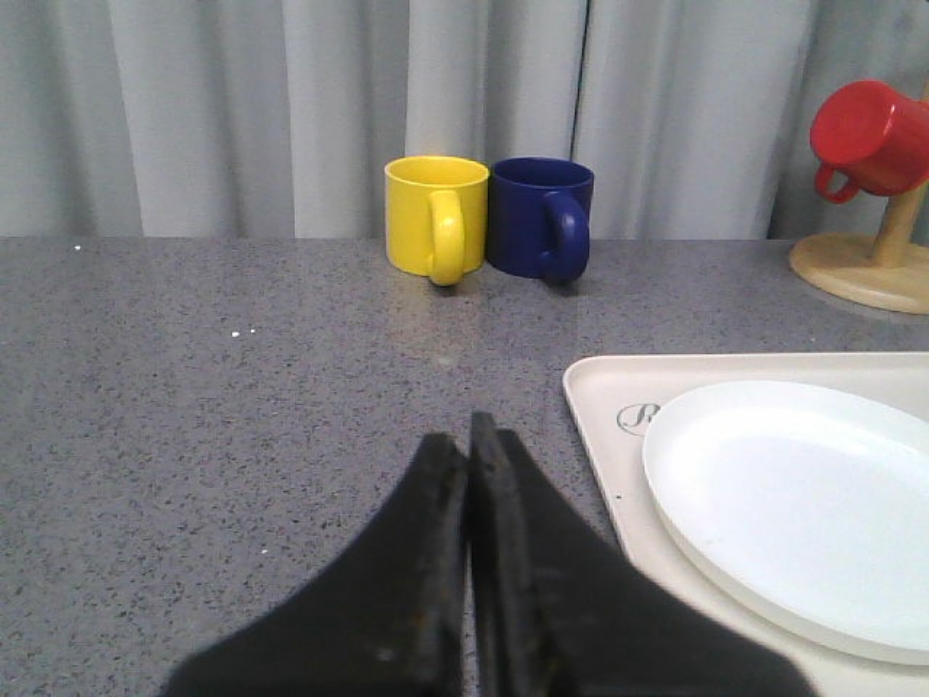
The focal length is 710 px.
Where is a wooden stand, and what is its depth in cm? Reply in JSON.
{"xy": [878, 272], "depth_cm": 60.8}
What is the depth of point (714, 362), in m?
0.472
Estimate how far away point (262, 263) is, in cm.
61.3
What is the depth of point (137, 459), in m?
0.380
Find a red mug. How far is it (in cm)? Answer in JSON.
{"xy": [868, 131], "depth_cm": 51.2}
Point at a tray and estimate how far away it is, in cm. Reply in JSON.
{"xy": [614, 392], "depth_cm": 45.0}
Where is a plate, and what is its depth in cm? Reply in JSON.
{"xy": [788, 487], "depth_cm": 37.5}
